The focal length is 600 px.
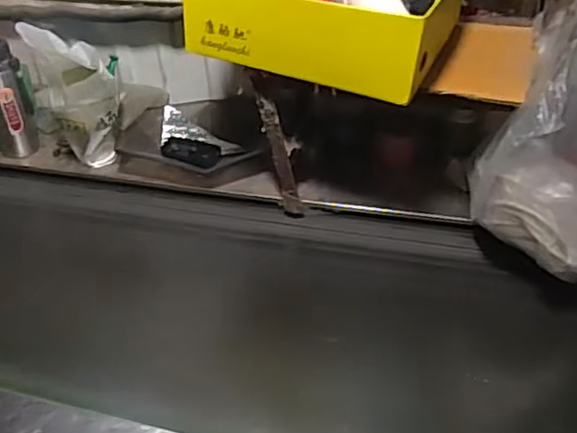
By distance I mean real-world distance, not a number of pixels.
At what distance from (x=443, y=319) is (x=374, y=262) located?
13.3 cm

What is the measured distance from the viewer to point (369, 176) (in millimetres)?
1087

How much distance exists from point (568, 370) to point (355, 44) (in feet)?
1.711

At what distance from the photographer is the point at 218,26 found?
816 mm

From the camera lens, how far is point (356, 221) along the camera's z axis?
1.028 metres

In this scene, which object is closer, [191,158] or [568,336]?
[568,336]

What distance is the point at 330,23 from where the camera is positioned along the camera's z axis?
2.523ft

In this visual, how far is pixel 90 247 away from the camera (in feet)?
3.483

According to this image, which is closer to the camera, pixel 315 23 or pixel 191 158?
pixel 315 23

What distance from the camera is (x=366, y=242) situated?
39.86 inches

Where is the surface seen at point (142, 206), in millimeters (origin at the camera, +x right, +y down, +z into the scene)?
(-295, -21, 1162)

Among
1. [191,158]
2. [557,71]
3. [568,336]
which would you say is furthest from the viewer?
[191,158]

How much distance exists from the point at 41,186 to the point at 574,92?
38.07 inches

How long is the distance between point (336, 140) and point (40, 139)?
2.026 ft

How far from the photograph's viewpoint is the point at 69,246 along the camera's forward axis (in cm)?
105.8

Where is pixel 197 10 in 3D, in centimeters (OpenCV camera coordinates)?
(-13.0, -28.6, 81.5)

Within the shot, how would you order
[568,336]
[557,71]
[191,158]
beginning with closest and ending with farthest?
[557,71] → [568,336] → [191,158]

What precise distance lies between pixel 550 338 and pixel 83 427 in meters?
0.645

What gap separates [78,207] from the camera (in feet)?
3.827

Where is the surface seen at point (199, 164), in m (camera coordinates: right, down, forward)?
(-0.175, -0.099, 1.121)

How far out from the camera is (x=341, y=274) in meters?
0.982

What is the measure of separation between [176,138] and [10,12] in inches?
17.51
